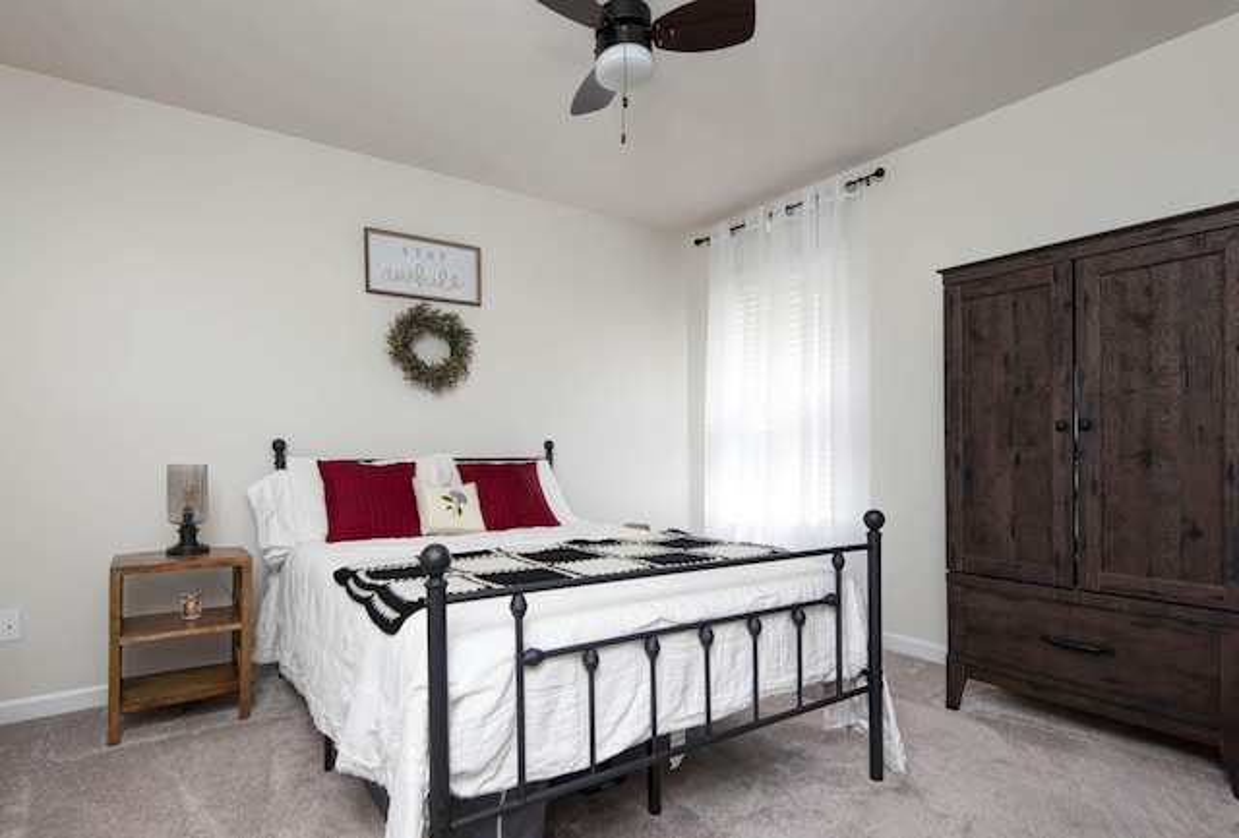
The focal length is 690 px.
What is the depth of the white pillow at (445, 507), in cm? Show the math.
Edge pixels: (416, 507), (480, 507)
Real size ≈ 29.1 cm
Apparent size = 480 − 416 = 64 px
Depth = focal length × real size / apparent size = 690 × 29.1 / 64 = 313.7 cm
